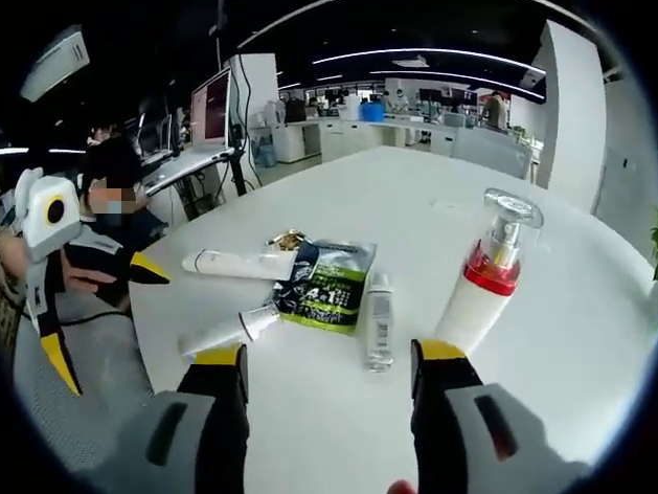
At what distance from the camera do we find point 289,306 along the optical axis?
0.824 ft

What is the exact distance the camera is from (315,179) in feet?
2.039

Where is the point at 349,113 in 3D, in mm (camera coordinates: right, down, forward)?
(274, -1748, 2499)

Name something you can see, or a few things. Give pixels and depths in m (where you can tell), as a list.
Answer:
- pump bottle (483, 274): 0.102 m
- thin tube (228, 331): 0.195 m
- big tube (239, 265): 0.293 m
- small clear bottle (380, 320)
- packet (329, 284): 0.275 m

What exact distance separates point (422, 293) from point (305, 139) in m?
3.824

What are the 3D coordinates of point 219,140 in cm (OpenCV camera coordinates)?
(-30.3, -29.3, 50.2)

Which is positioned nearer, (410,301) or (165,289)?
(410,301)

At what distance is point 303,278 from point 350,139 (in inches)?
104.17

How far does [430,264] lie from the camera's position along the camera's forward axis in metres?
0.293

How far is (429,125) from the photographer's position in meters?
2.272

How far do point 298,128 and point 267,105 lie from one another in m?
0.758

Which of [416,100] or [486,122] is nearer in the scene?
[486,122]

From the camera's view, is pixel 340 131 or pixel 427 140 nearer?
pixel 340 131

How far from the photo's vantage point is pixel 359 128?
237.0 centimetres

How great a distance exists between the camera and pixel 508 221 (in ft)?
0.281

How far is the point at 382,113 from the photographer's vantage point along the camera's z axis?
241.8 cm

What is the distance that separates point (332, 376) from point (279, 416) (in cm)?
6.2

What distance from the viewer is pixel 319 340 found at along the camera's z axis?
0.213 meters
